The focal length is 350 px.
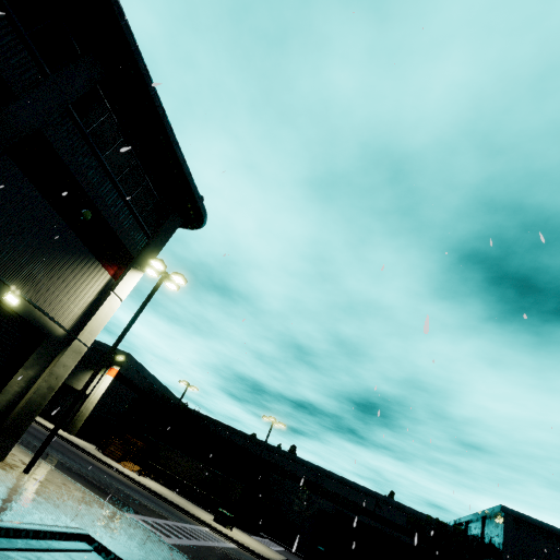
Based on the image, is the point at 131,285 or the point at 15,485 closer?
the point at 15,485

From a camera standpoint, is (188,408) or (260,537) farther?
(188,408)

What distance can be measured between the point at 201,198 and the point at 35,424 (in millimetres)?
31780

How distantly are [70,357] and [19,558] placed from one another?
26.9ft

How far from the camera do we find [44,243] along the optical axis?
1232 cm

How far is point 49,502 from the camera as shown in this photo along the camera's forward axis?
36.1 ft

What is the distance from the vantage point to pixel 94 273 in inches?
579

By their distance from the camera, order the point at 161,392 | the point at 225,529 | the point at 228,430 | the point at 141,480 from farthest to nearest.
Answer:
the point at 228,430 → the point at 161,392 → the point at 141,480 → the point at 225,529

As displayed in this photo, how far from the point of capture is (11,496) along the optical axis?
9690 millimetres

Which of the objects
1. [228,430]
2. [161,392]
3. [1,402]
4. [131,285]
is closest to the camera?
[1,402]

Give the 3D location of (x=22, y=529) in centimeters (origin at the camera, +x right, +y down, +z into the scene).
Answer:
(-607, 584, 798)

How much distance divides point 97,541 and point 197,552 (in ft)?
29.7

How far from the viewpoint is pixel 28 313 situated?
12406 mm

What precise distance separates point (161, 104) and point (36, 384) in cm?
1250

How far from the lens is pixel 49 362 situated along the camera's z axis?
13690 mm

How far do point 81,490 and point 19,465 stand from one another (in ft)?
9.73

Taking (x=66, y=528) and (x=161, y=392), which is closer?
(x=66, y=528)

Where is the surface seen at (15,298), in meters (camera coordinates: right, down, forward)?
(-9.31, 0.64, 11.66)

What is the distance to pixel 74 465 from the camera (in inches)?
887

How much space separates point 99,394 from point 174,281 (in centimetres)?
3246

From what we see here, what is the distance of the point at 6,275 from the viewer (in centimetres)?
1134

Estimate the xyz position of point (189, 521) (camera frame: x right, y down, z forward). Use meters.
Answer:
(-6.79, 17.64, 25.82)

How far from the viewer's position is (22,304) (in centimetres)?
1209
